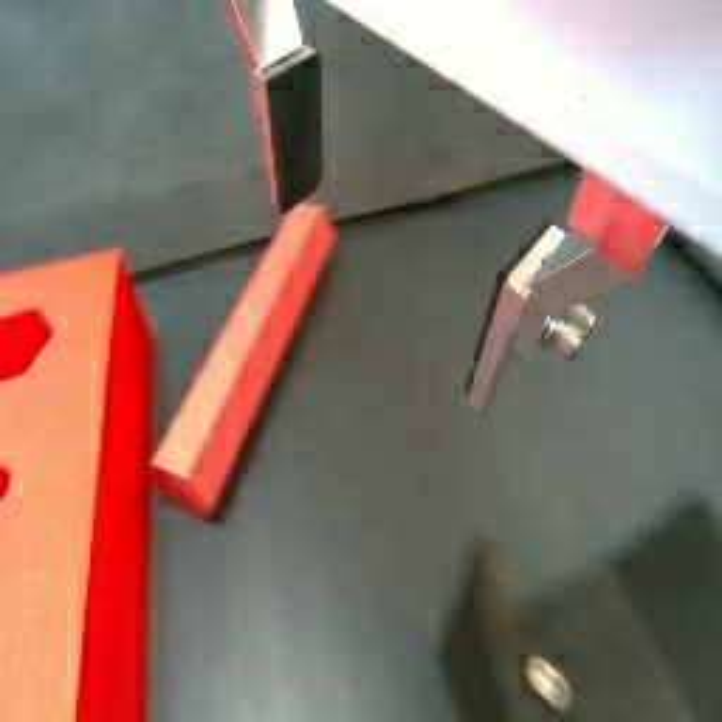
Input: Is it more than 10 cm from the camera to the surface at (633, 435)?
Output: Yes
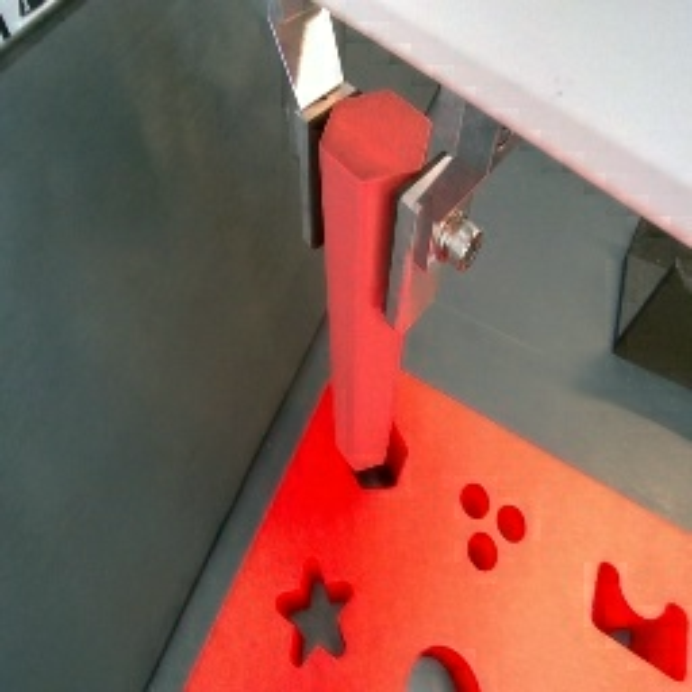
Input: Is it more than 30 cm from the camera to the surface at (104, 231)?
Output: No
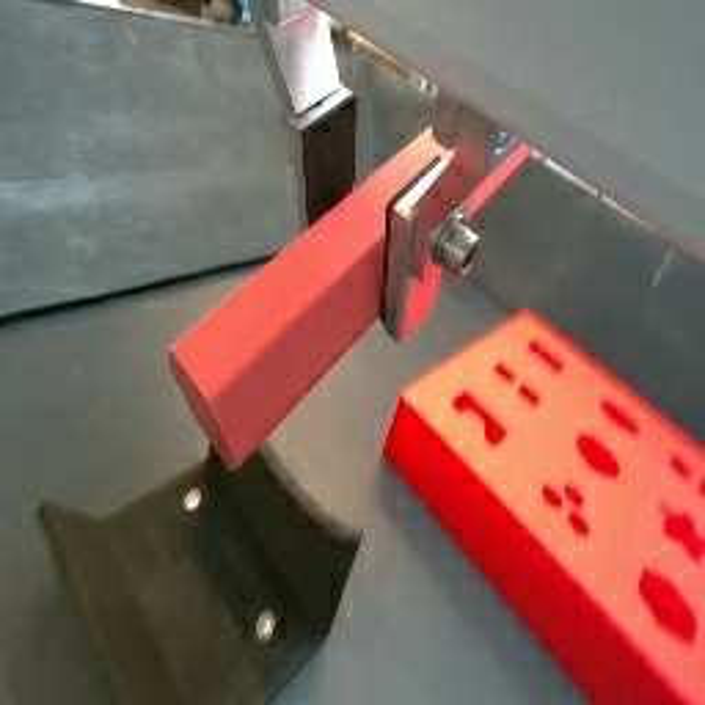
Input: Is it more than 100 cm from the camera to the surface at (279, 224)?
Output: No
